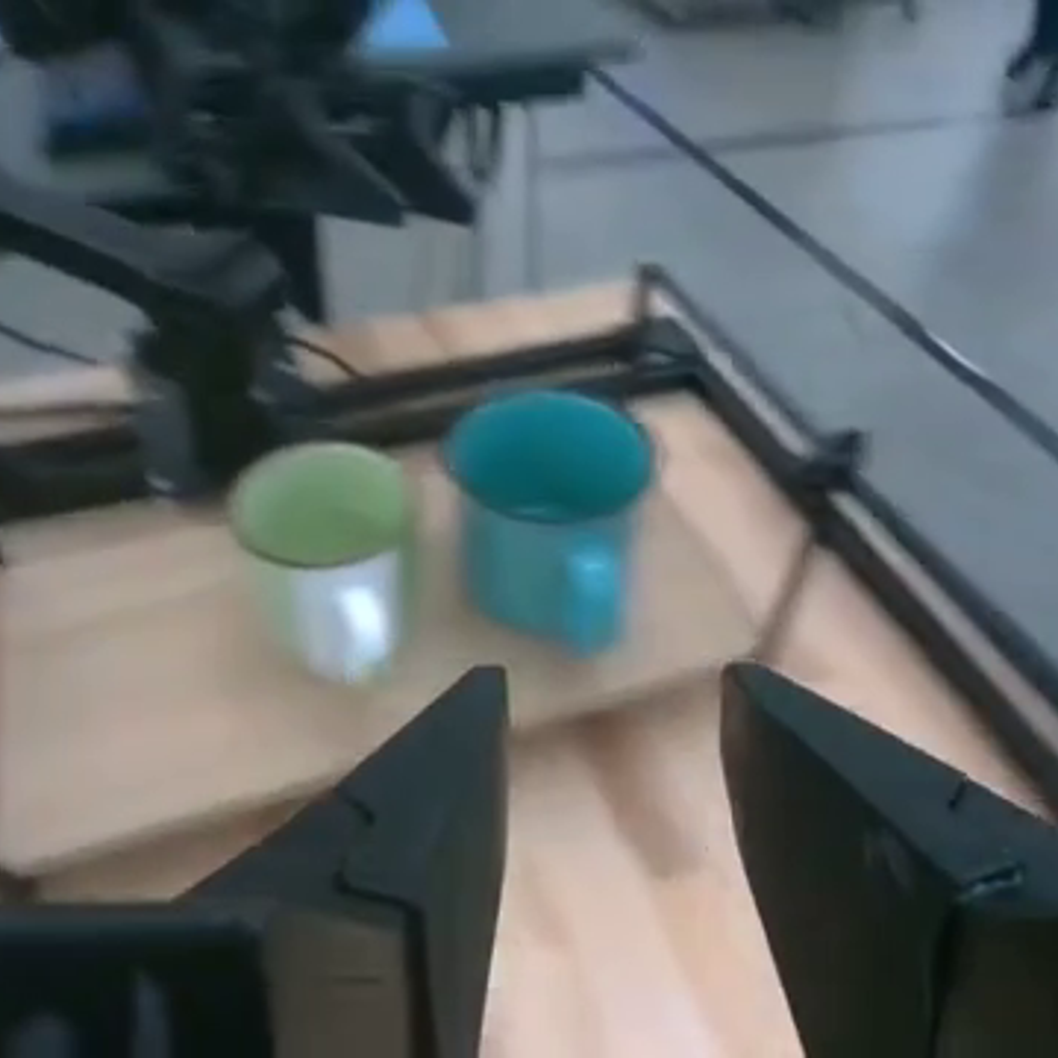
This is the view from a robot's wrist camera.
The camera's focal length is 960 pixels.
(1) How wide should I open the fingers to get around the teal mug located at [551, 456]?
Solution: 8.6 centimetres
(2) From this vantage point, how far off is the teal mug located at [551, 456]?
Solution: 54.7 centimetres
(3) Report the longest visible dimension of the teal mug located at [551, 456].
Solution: 13.2 centimetres
